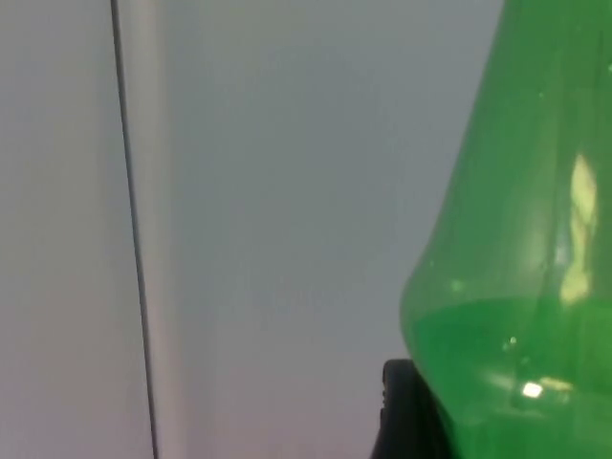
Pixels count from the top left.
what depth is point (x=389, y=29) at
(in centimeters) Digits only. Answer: 29.3
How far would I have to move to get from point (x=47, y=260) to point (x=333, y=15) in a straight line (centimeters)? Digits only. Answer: 18.1
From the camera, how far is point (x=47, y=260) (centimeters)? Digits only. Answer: 27.2
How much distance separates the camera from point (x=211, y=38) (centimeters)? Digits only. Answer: 29.0
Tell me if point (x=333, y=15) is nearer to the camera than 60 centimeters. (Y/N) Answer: Y
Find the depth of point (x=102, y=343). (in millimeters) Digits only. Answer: 294
